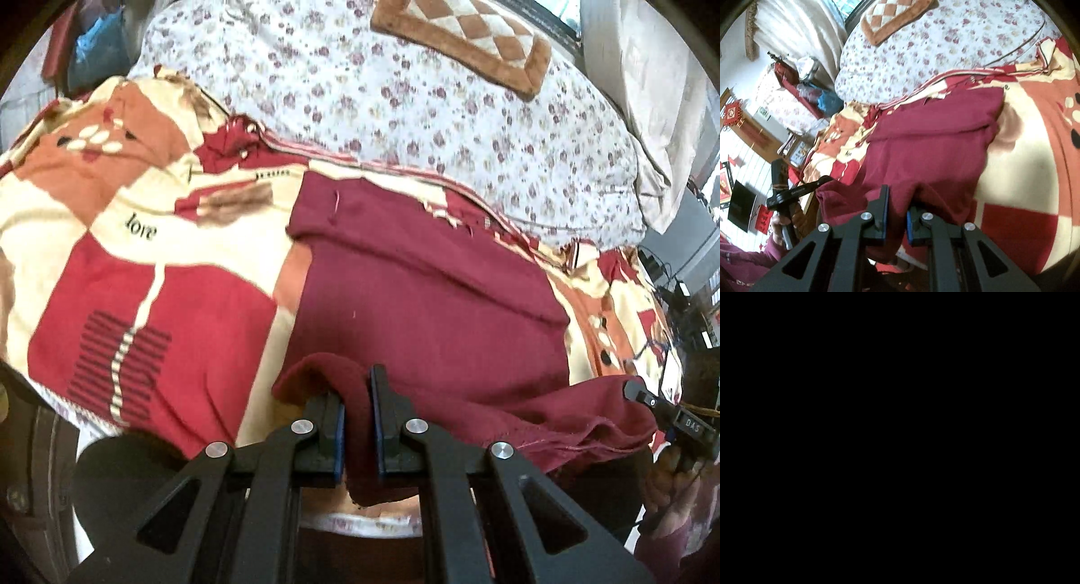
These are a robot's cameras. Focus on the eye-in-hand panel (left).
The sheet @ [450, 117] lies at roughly 452 mm from the camera.
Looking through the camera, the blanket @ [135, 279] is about 204 mm away.
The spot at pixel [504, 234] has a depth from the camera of 532 mm.
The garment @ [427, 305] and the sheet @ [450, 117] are 430 mm apart.
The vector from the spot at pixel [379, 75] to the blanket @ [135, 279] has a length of 541 mm.
